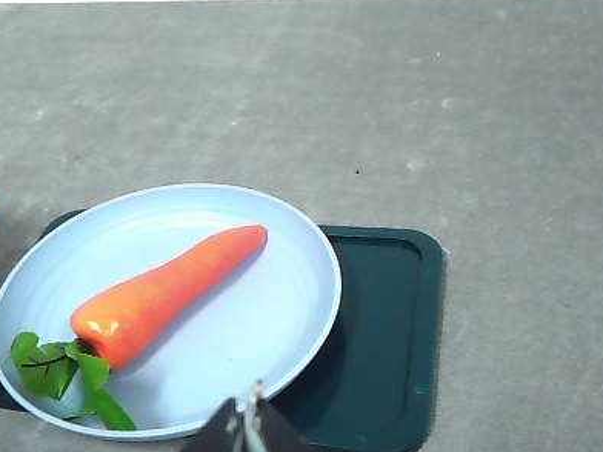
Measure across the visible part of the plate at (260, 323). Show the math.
True size: about 19.8 cm
Edges: (3, 385), (323, 235)
Size in pixels = sqrt((323 - 3)^2 + (385 - 235)^2) = 353 px
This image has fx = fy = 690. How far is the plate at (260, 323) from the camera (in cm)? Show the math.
Depth = focal length * true size / size in pixels = 690 * 19.8 / 353 = 38.7 cm
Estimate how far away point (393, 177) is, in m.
0.501
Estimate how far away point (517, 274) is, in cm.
41.9
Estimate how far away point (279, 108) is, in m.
0.589
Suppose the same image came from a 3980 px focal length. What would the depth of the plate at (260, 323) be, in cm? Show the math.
Depth = focal length * true size / size in pixels = 3980 * 19.8 / 353 = 223.2 cm
